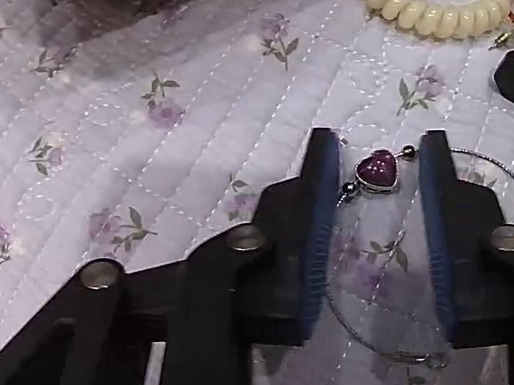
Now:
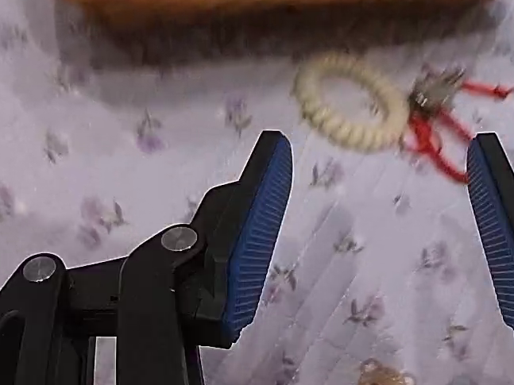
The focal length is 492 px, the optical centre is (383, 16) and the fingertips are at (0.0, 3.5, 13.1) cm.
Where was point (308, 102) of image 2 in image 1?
out of view
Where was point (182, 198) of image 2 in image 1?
[222, 180]
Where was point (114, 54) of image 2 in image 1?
[105, 14]
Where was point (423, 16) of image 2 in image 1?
out of view
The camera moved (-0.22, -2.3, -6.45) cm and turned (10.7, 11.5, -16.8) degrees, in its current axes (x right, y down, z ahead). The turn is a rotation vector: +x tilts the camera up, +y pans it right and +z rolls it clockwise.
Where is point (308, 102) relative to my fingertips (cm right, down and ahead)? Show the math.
Same point in image 1: out of view, so can't triangulate
Depth ≈ 21.6 cm
Right of the camera = (x − centre x) × depth / focal length = (308 − 383) × 21.6 / 492 = -3.3 cm
Down from the camera = (y − centre y) × depth / focal length = (102 − 16) × 21.6 / 492 = 3.8 cm
Offset = (right, down, depth) − fingertips = (-3.3, 3.8, 21.6) − (0.0, 3.5, 13.1) = (-3.3, 0.3, 8.5) cm
Between the fingers? no
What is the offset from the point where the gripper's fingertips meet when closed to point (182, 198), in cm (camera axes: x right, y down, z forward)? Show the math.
Same point in image 1: (222, 180)
Lens distortion: significant, but it mostly cancels in the depth
Corrected for the turn = (222, 180) rotated by (-10.7, -11.5, 16.8) degrees = (20, 231)
Parallax in x = 20 − 182 = -162 px
Pixels from centre = 20 − 383 = -363 px
Depth = (focal length × move right − pixels from centre × move ahead) / parallax = (492 × (-0.22) − (-363) × (-6.45)) / (-162) = (-108.24 − 2341.35) / (-162) = -2449.59 / (-162) = 15.1 cm
Right of the camera ≈ -6.9 cm
Down from the camera ≈ 6.3 cm
Offset = (right, down, depth) − fingertips = (-6.9, 6.3, 15.1) − (0.0, 3.5, 13.1) = (-6.9, 2.8, 2.0) cm
Between the fingers? no
